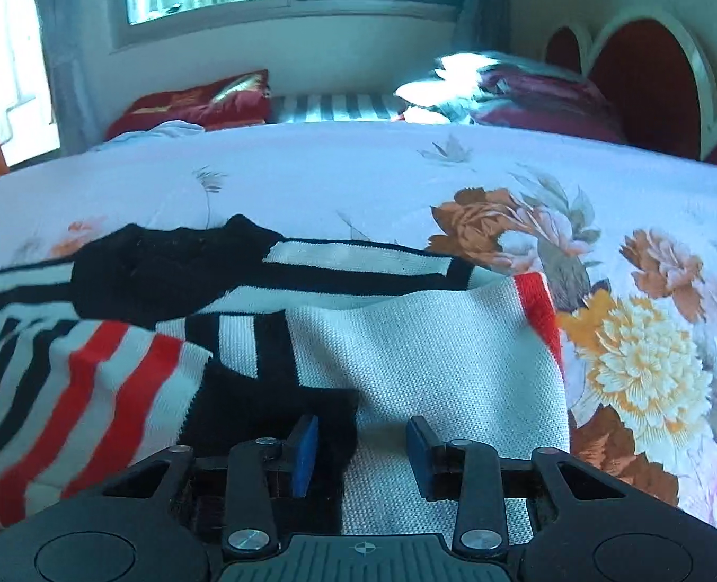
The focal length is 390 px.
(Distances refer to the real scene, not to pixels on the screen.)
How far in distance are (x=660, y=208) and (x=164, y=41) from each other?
1.925 metres

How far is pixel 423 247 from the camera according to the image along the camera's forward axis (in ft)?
0.863

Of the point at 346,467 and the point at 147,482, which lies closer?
the point at 147,482

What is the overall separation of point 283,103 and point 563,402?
64.79 inches

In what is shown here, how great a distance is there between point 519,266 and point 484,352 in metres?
0.099

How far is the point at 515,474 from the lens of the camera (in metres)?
0.080

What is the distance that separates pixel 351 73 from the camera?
62.71 inches

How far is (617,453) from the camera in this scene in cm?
15.1

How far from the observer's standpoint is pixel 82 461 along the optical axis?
12.5 centimetres

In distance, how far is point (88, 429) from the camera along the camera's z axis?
0.449ft

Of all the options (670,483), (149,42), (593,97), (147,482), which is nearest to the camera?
(147,482)

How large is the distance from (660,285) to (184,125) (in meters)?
1.042

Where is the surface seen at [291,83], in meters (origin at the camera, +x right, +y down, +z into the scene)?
(-0.300, -0.940, 1.592)

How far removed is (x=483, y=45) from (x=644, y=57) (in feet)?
2.509

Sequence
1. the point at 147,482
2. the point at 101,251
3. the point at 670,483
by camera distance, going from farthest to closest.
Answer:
the point at 101,251 > the point at 670,483 > the point at 147,482

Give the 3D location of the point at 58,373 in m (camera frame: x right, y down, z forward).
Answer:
(-0.152, 0.037, 0.154)

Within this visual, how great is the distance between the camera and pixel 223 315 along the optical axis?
0.201 metres

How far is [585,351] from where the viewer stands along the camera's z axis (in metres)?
0.198

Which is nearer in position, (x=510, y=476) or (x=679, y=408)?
(x=510, y=476)

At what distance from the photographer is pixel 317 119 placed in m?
1.330

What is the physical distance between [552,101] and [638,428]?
883 millimetres

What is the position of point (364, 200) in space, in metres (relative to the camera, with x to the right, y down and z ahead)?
(0.005, -0.072, 0.307)

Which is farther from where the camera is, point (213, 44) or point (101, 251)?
point (213, 44)
